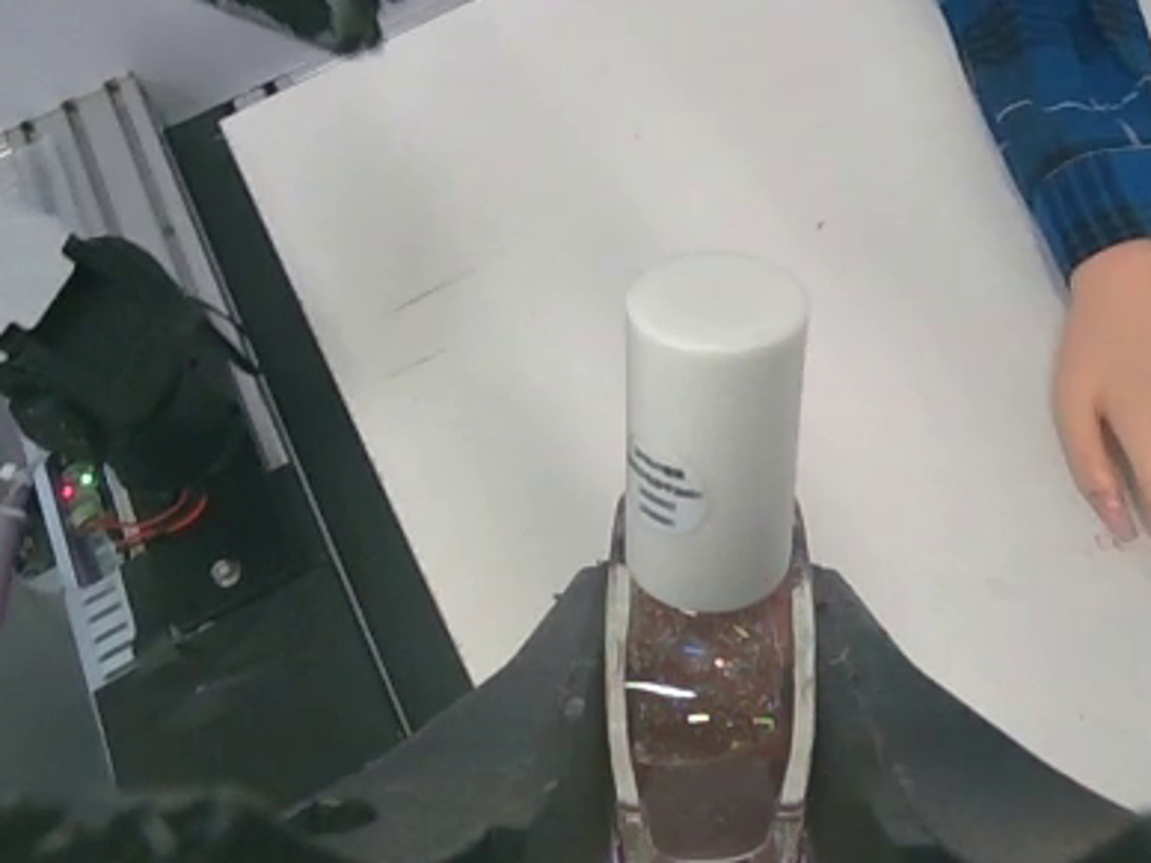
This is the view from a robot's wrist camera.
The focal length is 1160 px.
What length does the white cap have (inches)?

About 1.3in.

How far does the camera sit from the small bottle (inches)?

About 4.3in.

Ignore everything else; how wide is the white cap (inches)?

About 0.6in.

